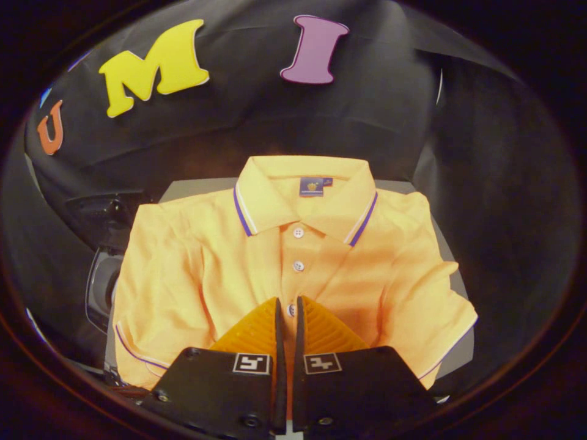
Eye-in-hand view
Q: Please verify whether the lens is less than 200 mm from the folded orange polo shirt at (x=201, y=275).
A: Yes
Q: Which of the surface at (x=353, y=290) and the surface at (x=454, y=239) is at the front, depth-wise?
A: The nearer one is the surface at (x=353, y=290).
Q: With the surface at (x=332, y=172) as zero, what's the depth of the surface at (x=452, y=212)? Roughly is fine.
A: My estimate is 208 mm.
